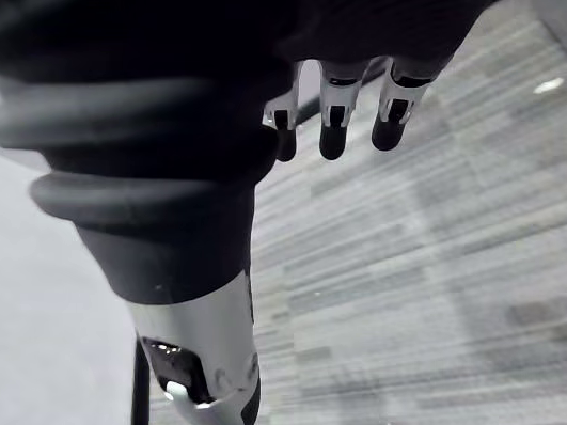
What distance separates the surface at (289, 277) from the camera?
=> 30.4 inches
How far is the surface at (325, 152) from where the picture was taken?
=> 7.7 inches
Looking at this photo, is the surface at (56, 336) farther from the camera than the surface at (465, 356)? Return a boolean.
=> true
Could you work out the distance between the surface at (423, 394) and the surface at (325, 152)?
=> 20.6 inches
